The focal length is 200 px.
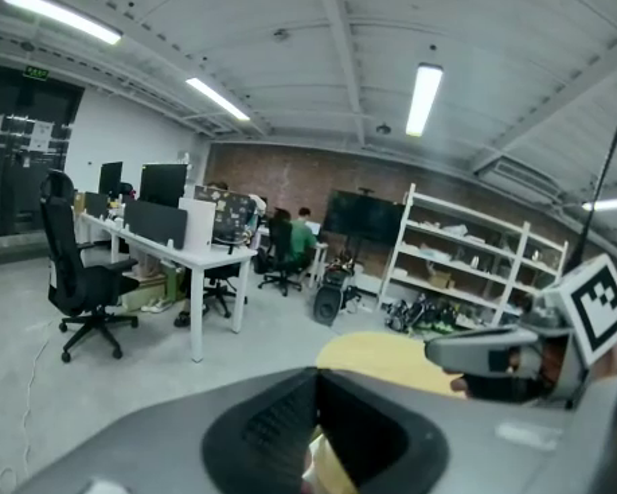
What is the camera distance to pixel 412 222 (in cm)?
283.8

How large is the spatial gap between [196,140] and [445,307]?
6023 mm

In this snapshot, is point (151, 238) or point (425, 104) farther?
point (425, 104)

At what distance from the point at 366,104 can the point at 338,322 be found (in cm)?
298.2

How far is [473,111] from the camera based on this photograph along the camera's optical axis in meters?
1.767

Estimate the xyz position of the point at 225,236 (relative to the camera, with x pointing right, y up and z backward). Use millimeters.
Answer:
(-582, 81, -1365)

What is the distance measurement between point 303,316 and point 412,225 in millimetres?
2100

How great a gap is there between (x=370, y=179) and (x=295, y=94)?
1.910m

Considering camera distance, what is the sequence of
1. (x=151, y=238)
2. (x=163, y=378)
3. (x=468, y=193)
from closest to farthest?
(x=163, y=378), (x=151, y=238), (x=468, y=193)

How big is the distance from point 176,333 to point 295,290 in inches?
75.11

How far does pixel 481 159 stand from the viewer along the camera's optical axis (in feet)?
8.392

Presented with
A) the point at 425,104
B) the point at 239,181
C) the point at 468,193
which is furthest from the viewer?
the point at 239,181

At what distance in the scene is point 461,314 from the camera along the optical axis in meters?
2.899

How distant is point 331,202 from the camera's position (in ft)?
10.970

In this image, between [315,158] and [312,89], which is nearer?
[312,89]

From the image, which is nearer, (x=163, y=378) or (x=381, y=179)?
(x=163, y=378)

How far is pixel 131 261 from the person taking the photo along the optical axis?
3.555 feet

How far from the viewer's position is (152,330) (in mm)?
1354

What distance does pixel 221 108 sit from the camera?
3.198m

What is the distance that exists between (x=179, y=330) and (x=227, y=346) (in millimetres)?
460

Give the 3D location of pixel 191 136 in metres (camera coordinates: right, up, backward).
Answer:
(-2.645, 2.548, -4.013)

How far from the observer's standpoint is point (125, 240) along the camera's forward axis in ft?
4.506

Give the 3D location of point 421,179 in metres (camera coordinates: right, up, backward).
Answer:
(2.026, 1.251, -3.326)
